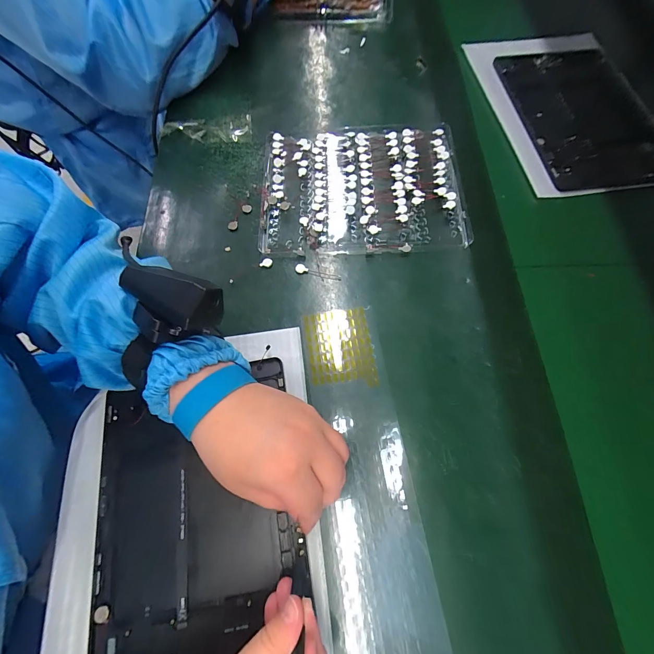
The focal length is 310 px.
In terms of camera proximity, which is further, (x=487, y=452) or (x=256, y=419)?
(x=487, y=452)

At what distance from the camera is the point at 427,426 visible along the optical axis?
262mm

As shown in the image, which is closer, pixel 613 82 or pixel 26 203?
pixel 26 203

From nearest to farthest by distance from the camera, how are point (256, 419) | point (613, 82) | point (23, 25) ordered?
point (256, 419) < point (23, 25) < point (613, 82)

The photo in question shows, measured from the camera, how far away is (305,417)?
8.44 inches

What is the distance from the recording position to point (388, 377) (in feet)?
0.915

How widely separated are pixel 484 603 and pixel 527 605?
0.028 m

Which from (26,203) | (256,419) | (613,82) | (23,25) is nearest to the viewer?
(256,419)

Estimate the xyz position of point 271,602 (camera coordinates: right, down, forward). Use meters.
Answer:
(-0.037, 0.185, 0.209)

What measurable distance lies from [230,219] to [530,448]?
1.177 feet

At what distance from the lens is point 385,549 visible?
234 mm

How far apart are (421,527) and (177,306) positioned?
23.8 centimetres

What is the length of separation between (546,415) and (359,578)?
19.2 centimetres

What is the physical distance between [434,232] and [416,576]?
29.4cm

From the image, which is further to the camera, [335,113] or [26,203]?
[335,113]

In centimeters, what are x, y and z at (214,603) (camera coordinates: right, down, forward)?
(-8.1, 19.8, 22.4)

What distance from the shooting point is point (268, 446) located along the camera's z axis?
0.190 metres

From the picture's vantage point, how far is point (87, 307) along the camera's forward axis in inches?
8.36

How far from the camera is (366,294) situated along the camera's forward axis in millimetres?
305

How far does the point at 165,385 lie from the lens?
0.203 m

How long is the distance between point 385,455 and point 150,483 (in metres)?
0.192

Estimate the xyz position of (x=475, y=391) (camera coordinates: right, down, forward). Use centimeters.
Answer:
(12.9, 5.6, 26.9)

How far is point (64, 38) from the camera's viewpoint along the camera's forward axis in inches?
13.39
